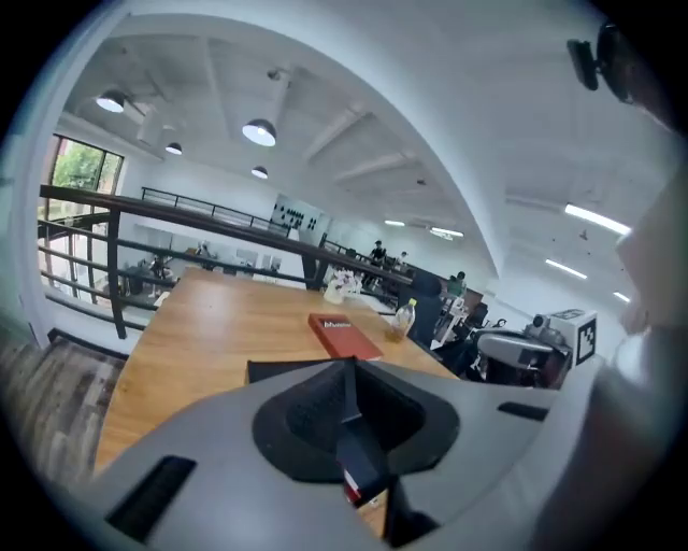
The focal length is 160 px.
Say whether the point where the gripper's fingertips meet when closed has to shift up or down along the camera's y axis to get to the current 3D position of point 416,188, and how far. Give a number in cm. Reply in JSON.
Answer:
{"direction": "up", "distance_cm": 248.3}

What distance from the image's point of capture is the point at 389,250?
605.2cm

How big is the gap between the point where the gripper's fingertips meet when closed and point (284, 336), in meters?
0.420

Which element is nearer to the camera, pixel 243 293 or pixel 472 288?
pixel 243 293

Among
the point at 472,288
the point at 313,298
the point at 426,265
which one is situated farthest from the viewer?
the point at 426,265

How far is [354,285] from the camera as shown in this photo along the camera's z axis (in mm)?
884

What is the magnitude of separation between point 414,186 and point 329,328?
15.009 ft

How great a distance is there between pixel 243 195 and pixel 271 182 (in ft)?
3.423

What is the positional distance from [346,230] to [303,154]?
3.237m

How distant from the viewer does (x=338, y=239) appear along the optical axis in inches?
260.85

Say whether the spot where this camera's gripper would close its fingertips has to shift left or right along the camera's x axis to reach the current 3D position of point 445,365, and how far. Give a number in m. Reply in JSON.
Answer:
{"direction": "right", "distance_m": 0.550}

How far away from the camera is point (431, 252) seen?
17.630 ft

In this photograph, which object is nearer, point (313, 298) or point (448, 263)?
point (313, 298)

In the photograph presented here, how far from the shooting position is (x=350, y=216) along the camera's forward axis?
248.57 inches

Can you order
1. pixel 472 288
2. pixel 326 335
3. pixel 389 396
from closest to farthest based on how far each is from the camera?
pixel 389 396
pixel 326 335
pixel 472 288

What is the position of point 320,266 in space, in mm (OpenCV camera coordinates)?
(-166, -91, 1070)

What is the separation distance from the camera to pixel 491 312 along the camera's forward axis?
405.2cm

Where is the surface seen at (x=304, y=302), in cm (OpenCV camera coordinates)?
(-19.1, 10.7, 73.8)

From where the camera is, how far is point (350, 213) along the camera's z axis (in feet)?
20.558

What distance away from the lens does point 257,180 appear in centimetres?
461.3

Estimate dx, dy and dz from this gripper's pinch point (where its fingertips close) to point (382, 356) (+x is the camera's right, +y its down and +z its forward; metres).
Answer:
(0.113, 0.204, 0.399)

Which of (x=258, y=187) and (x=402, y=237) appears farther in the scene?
(x=402, y=237)

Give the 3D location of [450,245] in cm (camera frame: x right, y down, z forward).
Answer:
(364.2, -118.6, 501.6)

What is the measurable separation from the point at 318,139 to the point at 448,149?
3736mm

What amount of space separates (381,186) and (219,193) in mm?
5209

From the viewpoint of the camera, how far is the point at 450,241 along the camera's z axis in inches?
197.56

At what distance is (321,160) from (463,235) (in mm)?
5059
